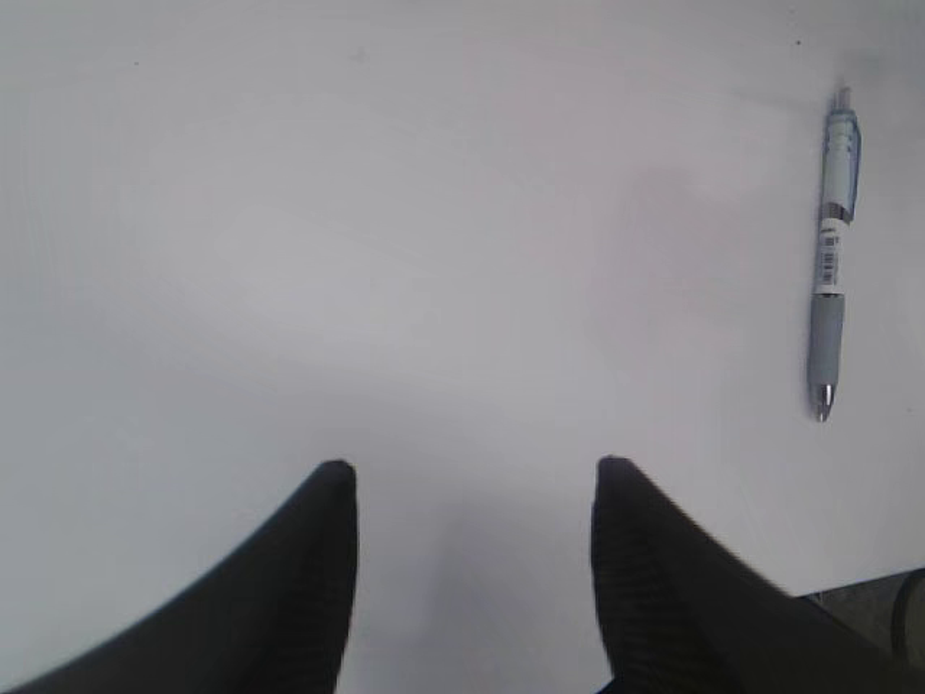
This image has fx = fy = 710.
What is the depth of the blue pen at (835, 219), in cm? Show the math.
Actual size ≈ 14.9 cm
Endpoints: (820, 421), (846, 88)
Size in the image = sqrt((846 - 820)^2 + (421 - 88)^2) = 334 px
Distance from the camera = focal length * actual size / size in the image = 710 * 14.9 / 334 = 31.7 cm
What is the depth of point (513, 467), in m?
0.297
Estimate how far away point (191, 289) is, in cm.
28.9
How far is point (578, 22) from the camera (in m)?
0.314
